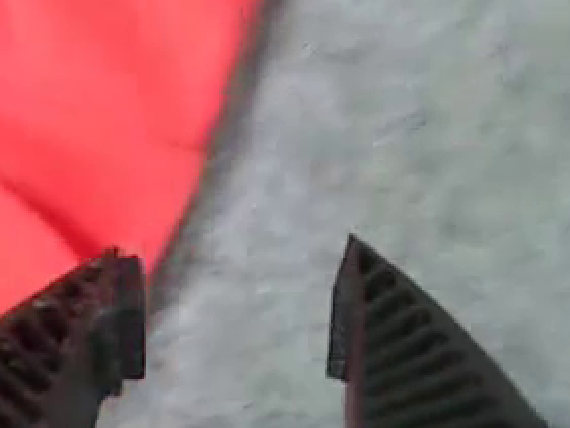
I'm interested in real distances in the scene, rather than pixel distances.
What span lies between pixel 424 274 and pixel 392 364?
0.403 ft

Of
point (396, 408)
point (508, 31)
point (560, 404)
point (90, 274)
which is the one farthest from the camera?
point (560, 404)

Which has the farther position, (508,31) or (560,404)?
(560,404)

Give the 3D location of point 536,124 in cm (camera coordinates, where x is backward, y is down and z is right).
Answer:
(-23.1, -2.2, 6.0)

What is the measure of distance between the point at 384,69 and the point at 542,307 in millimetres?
74

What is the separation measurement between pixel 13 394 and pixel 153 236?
0.107 m

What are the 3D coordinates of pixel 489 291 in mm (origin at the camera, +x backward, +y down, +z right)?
(-237, 19, 50)

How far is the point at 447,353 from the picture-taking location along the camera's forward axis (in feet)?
0.365

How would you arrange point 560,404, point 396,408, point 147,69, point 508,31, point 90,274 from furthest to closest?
point 560,404
point 508,31
point 147,69
point 90,274
point 396,408

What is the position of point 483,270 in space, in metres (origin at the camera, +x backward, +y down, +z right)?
(-0.236, 0.014, 0.048)

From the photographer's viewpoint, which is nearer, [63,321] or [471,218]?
[63,321]

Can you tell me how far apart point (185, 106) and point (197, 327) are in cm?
5.2

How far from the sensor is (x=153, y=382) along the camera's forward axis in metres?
0.216

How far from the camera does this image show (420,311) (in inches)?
4.70

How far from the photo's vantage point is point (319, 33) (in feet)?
0.691

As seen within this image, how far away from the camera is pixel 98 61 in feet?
0.644

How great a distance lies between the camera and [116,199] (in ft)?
0.668

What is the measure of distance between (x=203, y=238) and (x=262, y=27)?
0.164ft

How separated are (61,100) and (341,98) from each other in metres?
0.065

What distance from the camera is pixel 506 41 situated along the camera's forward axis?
0.224m

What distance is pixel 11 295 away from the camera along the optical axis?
0.658ft

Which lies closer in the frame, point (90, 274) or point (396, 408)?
point (396, 408)

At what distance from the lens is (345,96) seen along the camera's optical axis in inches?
8.49
